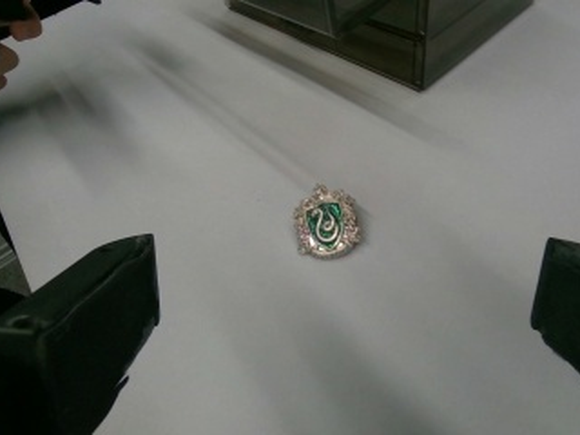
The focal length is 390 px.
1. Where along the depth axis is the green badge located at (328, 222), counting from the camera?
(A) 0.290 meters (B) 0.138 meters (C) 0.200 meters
(C)
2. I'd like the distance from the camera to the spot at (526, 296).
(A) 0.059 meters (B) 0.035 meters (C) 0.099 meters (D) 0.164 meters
(D)
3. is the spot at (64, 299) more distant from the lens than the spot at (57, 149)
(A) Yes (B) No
(B)
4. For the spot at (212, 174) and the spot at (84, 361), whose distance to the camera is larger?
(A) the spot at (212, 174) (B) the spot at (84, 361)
(A)
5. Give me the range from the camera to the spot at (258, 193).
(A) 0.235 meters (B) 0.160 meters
(A)
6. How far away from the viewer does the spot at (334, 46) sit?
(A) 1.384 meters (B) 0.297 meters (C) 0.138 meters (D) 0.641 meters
(B)
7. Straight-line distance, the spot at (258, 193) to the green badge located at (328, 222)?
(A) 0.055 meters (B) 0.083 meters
(A)
